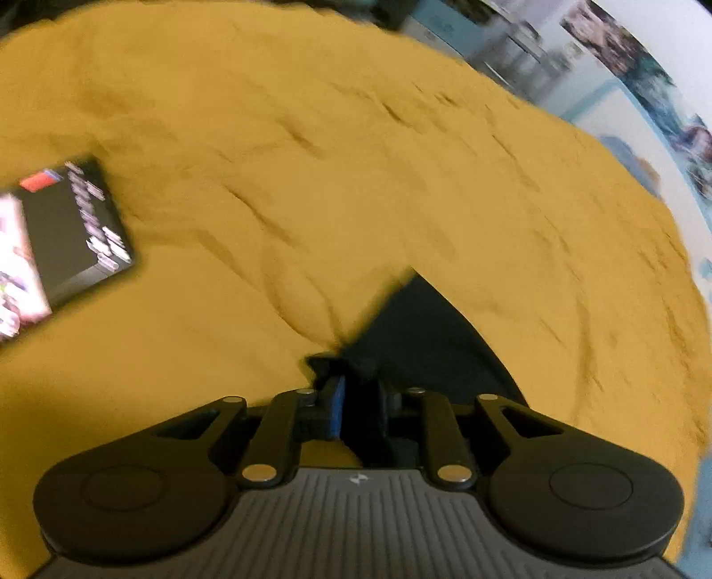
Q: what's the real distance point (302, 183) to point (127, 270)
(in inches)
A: ~4.0 inches
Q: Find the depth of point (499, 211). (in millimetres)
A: ~270 millimetres
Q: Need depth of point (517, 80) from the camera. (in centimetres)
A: ~120.4 centimetres
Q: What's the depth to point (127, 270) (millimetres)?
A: ~110 millimetres
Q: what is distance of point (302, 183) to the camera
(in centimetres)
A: ~17.1 centimetres
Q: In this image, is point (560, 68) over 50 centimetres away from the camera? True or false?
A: true
